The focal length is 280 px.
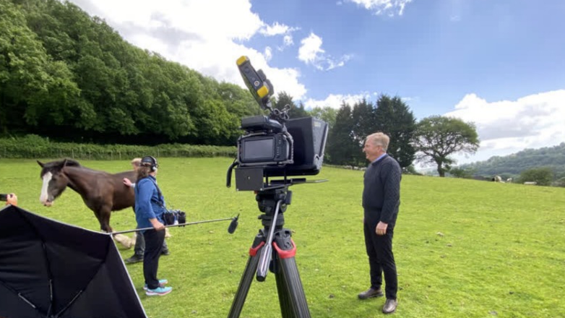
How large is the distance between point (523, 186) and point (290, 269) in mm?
25351

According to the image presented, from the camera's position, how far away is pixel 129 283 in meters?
1.70

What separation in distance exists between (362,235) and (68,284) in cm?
677

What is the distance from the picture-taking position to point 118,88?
3534cm

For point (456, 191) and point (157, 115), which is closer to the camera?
point (456, 191)

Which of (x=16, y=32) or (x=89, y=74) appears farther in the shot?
(x=89, y=74)

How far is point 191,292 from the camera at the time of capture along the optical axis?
441cm

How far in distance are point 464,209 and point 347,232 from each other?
21.8 ft

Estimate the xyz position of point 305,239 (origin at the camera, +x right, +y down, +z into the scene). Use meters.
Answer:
(0.55, 2.05, 7.17)

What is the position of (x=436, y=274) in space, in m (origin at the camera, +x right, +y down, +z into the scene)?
(2.68, 2.02, 5.08)

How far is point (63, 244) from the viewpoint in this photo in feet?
5.52

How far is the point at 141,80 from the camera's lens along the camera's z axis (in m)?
37.7

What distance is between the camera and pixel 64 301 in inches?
72.8

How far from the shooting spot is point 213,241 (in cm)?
703

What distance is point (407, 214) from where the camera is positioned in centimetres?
1041

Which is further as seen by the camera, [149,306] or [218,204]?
[218,204]

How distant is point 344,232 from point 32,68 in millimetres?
33312

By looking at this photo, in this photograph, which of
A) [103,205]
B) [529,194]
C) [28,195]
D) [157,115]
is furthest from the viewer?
[157,115]

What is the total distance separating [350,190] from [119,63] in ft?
118

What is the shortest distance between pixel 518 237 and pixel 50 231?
31.7 feet

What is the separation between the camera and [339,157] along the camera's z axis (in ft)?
163

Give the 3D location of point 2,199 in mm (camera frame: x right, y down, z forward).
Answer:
(-3408, 496, 3199)

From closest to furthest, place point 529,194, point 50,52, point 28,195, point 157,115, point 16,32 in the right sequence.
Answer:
1. point 28,195
2. point 529,194
3. point 16,32
4. point 50,52
5. point 157,115
